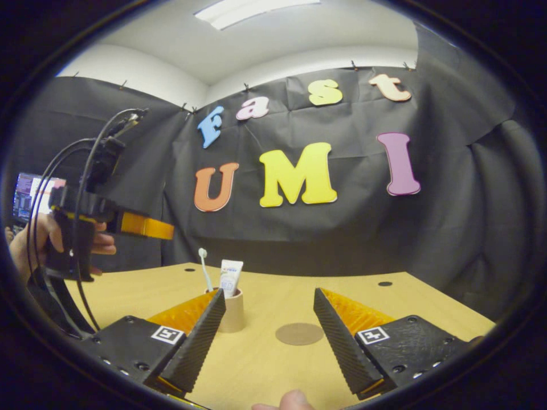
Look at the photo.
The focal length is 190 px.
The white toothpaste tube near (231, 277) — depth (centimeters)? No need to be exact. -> Roughly 37 centimeters from the viewpoint.
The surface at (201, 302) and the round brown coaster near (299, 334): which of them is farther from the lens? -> The round brown coaster near (299, 334) lies farther out.
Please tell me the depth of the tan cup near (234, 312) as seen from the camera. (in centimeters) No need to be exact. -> The tan cup near (234, 312) sits about 30 centimeters away.
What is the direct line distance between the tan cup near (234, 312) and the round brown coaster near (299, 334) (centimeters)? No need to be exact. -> It comes to 14 centimeters.
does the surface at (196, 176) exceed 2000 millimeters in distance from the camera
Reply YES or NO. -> NO
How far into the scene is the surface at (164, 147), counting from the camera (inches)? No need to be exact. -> Maybe 48 inches.
